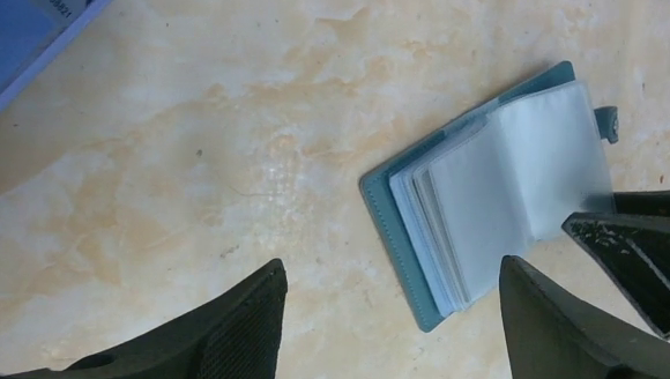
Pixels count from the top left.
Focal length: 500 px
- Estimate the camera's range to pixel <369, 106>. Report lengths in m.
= 0.248
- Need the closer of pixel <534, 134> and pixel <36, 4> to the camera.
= pixel <36, 4>
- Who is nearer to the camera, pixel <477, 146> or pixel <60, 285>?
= pixel <60, 285>
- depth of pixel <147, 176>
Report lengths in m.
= 0.205
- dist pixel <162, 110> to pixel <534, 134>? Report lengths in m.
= 0.199
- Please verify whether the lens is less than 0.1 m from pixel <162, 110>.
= no
